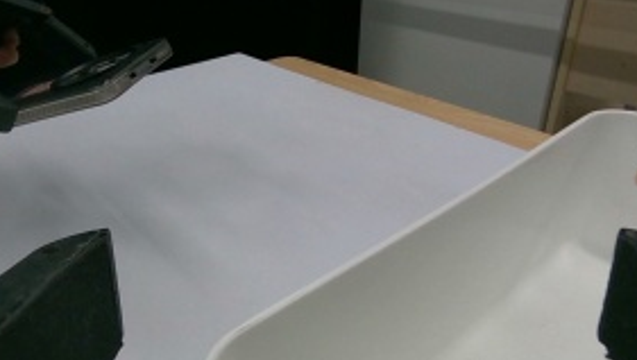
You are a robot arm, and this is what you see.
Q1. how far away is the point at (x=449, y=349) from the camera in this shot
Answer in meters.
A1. Approximately 0.244 meters

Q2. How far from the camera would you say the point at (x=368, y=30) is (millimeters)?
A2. Approximately 1890 millimeters

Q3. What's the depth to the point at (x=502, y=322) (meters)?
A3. Approximately 0.264 meters

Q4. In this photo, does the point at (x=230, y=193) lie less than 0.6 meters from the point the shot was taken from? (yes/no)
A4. Yes

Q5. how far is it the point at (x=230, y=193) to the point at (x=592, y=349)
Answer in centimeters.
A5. Approximately 27.0 centimeters

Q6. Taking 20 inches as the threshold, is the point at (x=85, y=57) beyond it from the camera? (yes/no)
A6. No

